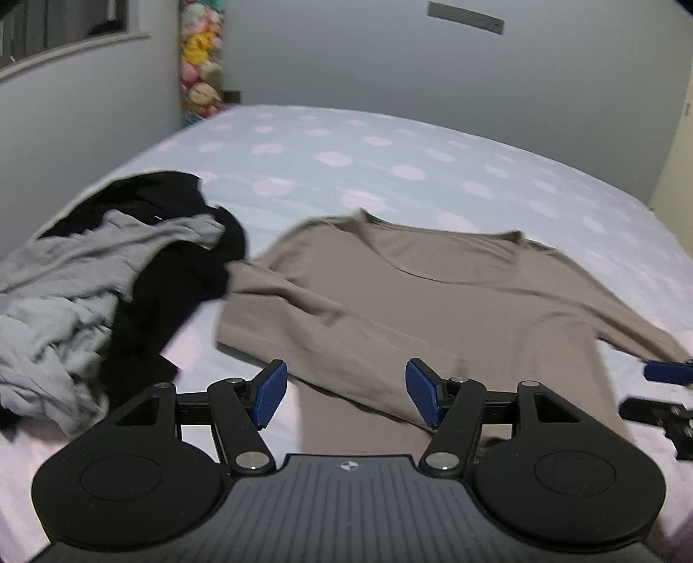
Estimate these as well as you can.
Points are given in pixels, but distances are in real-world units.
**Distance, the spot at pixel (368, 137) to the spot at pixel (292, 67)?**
about 122.1 cm

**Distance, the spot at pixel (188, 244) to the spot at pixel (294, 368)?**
about 19.4 cm

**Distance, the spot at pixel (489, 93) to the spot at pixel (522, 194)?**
about 118.8 cm

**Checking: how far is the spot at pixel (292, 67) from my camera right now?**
about 148.3 cm

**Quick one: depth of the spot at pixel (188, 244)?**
about 32.9 cm

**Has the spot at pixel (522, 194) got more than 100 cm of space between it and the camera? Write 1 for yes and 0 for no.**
0

